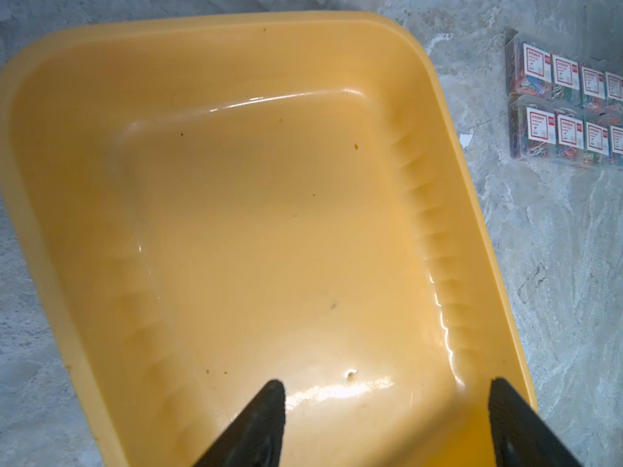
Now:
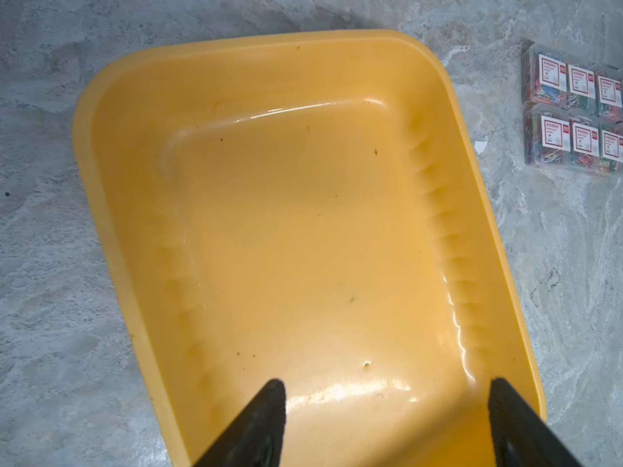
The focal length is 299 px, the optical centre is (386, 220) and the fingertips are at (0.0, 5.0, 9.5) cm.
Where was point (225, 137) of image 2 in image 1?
[186, 131]
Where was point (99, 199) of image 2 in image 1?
[23, 206]
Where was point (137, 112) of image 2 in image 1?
[73, 102]
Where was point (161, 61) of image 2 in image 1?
[100, 41]
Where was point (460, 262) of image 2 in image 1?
[446, 262]
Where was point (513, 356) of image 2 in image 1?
[503, 356]
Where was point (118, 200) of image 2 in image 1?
[50, 206]
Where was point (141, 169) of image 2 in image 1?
[83, 169]
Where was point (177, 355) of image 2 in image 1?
[132, 381]
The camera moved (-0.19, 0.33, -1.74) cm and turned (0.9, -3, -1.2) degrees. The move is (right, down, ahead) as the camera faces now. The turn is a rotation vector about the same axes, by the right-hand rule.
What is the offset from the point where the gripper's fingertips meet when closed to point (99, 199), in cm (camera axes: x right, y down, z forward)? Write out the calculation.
Match in image 1: (23, 206)
Lens distortion: small
Without the rotation = (23, 206) rotated by (-0.9, 3, 1.2) degrees = (60, 204)
Parallax in x = 60 - 99 = -39 px
Pixels from centre = 60 - 386 = -326 px
Depth = (focal length * move right - pixels from centre * move ahead) / parallax = (299 * (-0.19) - (-326) * (-1.74)) / (-39) = (-56.81 - 567.24) / (-39) = -624.05 / (-39) = 16.0 cm
Right of the camera = (x - centre x) * depth / focal length = (99 - 386) * 16.0 / 299 = -15.4 cm
Down from the camera = (y - centre y) * depth / focal length = (199 - 220) * 16.0 / 299 = -1.1 cm
From the fingertips = (right, down, depth) - fingertips = (-15.4, -1.1, 16.0) - (0.0, 5.0, 9.5) = (-15.4, -6.1, 6.5) cm
Between the fingers? no
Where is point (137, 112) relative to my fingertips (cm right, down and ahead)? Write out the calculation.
Match in image 1: (73, 102)
Lens distortion: small
Without the rotation = (73, 102) rotated by (-0.9, 3, 1.2) degrees = (108, 107)
Parallax in x = 108 - 137 = -29 px
Pixels from centre = 108 - 386 = -278 px
Depth = (focal length * move right - pixels from centre * move ahead) / parallax = (299 * (-0.19) - (-278) * (-1.74)) / (-29) = (-56.81 - 483.72) / (-29) = -540.53 / (-29) = 18.6 cm
Right of the camera: about -15.5 cm
Down from the camera: about -6.4 cm
From the fingertips = (right, down, depth) - fingertips = (-15.5, -6.4, 18.6) - (0.0, 5.0, 9.5) = (-15.5, -11.4, 9.1) cm
Between the fingers? no
